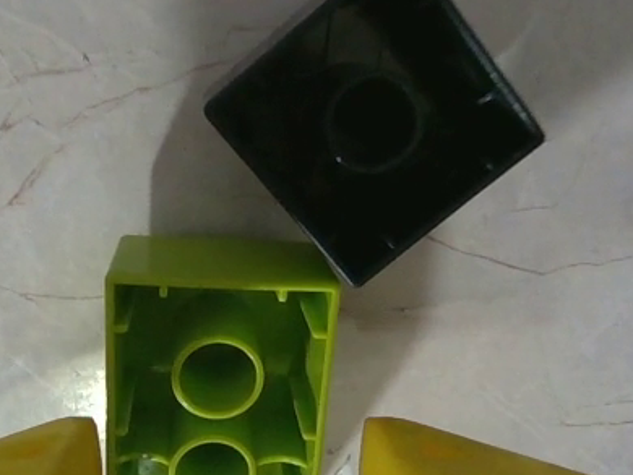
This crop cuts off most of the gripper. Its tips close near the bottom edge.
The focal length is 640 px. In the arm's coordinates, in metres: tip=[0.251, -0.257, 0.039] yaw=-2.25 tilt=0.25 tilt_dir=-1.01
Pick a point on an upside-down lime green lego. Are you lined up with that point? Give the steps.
Upside-down lime green lego: pixel (216, 436)
Where the gripper would land: (229, 449)
Gap right in the image ≈ -0.002 m
Gap up in the image ≈ 0.002 m
Image right, in the arm's axes = (cos(yaw), sin(yaw)) = (cos(-2.25), sin(-2.25)) = (-0.628, -0.778)
Image up, in the arm's axes = (-sin(yaw), cos(yaw)) = (0.778, -0.628)
Move = gap right * image right + gap up * image up = -0.002 * (-0.628, -0.778) + 0.002 * (0.778, -0.628) = (0.003, 0.000) m
New position = tip + move = (0.251, -0.257) + (0.003, 0.000) = (0.254, -0.257) m
Length of the move = sqrt(0.003^2 + 0.000^2) = 0.003 m
Lined up (within 0.02 m)? 0.003 < 0.02, so yes
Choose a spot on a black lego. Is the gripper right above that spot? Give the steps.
Black lego: pixel (372, 120)
Where the gripper would land: (229, 449)
Gap right in the image ≈ 0.018 m
Gap up in the image ≈ 0.048 m
Image right, in the arm's axes = (cos(yaw), sin(yaw)) = (cos(-2.25), sin(-2.25)) = (-0.628, -0.778)
Image up, in the arm's axes = (-sin(yaw), cos(yaw)) = (0.778, -0.628)
Move = gap right * image right + gap up * image up = 0.018 * (-0.628, -0.778) + 0.048 * (0.778, -0.628) = (0.026, -0.044) m
New position = tip + move = (0.251, -0.257) + (0.026, -0.044) = (0.277, -0.301) m
Length of the move = sqrt(0.026^2 + (-0.044)^2) = 0.051 m
Lined up (within 0.02 m)? 0.051 >= 0.02, so no
